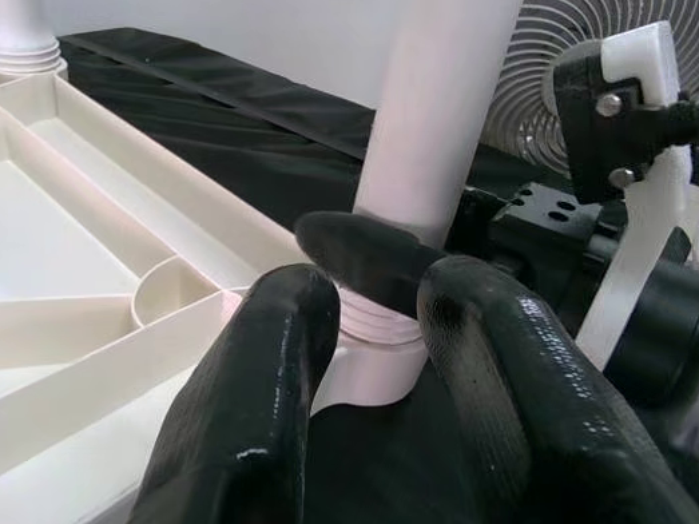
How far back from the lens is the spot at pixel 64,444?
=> 6.3 in
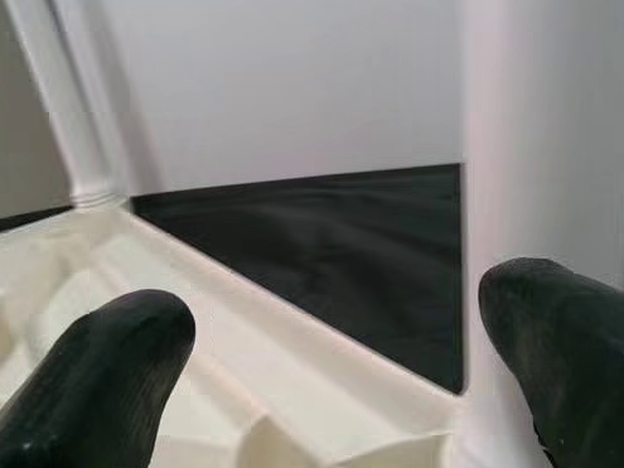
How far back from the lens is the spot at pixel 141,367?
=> 2.9 in
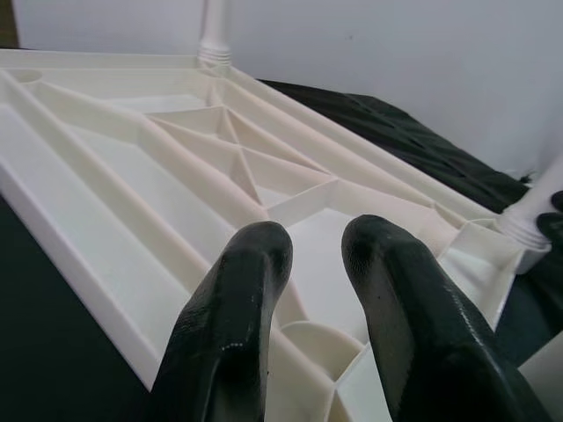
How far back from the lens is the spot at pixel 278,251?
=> 3.3 in
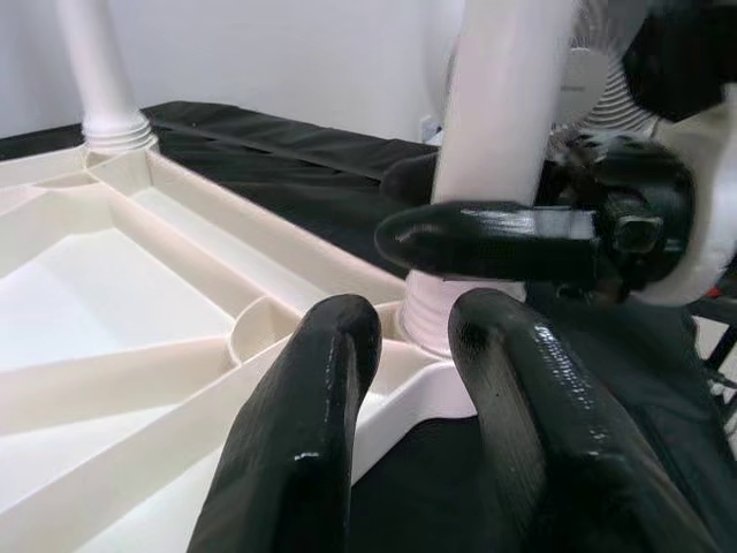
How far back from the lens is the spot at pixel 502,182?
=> 6.5 in
